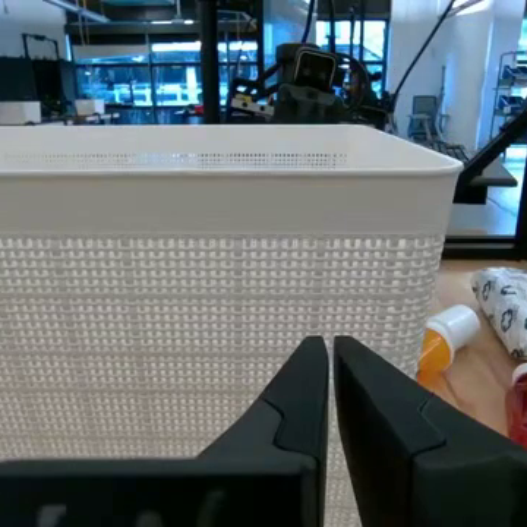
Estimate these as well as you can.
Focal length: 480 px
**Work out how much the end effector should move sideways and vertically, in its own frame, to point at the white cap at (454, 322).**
right by 0.160 meters, down by 0.154 meters

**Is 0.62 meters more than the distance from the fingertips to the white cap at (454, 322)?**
yes

